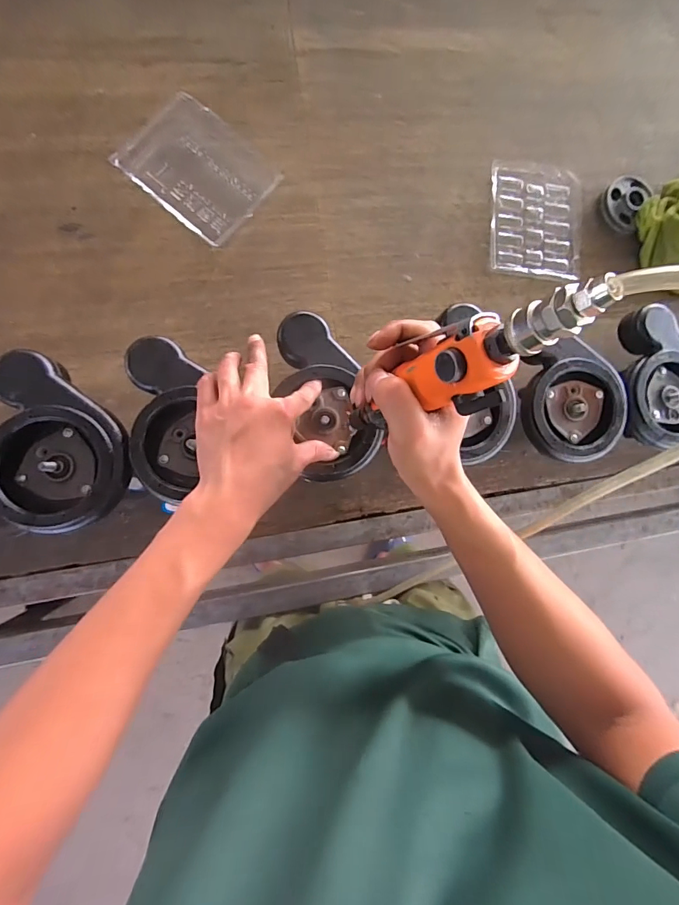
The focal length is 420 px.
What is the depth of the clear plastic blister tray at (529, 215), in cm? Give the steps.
Endpoints: (535, 163), (535, 278)
Actual size ≈ 18.1 cm
Apparent size = 278 - 163 = 115 px
Depth = focal length × actual size / apparent size = 420 × 18.1 / 115 = 66.1 cm
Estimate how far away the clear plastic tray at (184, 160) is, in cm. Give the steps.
Endpoints: (147, 123), (253, 214)
Actual size ≈ 19.4 cm
Apparent size = √((253 - 147)² + (214 - 123)²) = 140 px
Depth = focal length × actual size / apparent size = 420 × 19.4 / 140 = 58.2 cm
